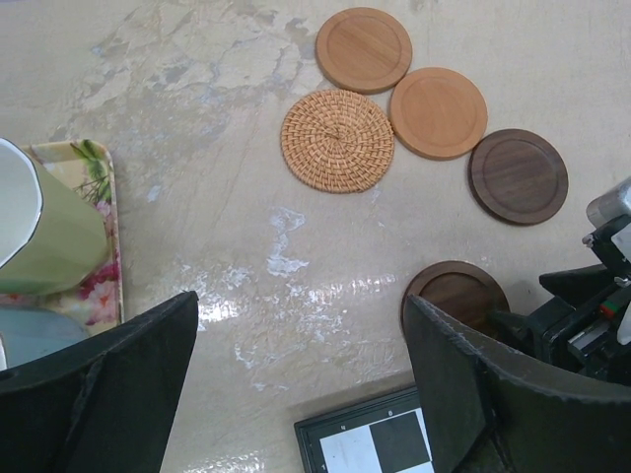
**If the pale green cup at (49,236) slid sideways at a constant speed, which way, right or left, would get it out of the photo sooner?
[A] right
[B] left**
B

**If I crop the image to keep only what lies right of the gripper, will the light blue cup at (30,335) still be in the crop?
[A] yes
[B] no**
B

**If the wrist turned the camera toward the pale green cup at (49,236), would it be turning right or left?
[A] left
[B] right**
A

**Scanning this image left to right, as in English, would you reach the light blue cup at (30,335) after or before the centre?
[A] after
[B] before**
B

